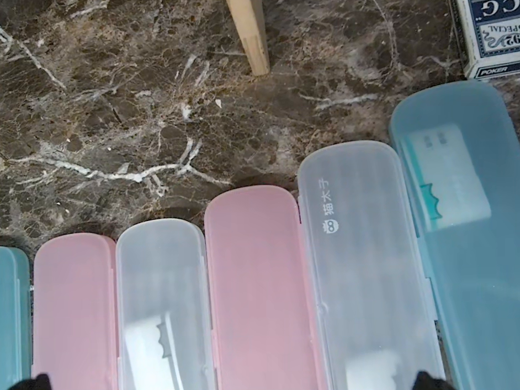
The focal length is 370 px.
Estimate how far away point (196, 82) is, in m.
0.339
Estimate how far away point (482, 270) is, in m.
0.243
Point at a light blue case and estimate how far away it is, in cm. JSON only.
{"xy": [516, 348], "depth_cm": 23.1}
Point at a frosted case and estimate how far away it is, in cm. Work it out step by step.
Pixel: (372, 288)
Edge pixels: (320, 331), (433, 313)
Apparent span = √((433 - 320)² + (331 - 313)²) = 114 px
True span ≈ 7.5 cm
Distance from the camera = focal length · true span / apparent span = 370 · 7.5 / 114 = 24.3 cm
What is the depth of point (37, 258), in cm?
33.1
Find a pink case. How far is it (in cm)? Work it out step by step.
Pixel: (266, 346)
Edge pixels: (214, 352), (317, 341)
Apparent span = √((317 - 214)² + (352 - 341)²) = 104 px
True span ≈ 7.6 cm
Distance from the camera = focal length · true span / apparent span = 370 · 7.6 / 104 = 27.0 cm
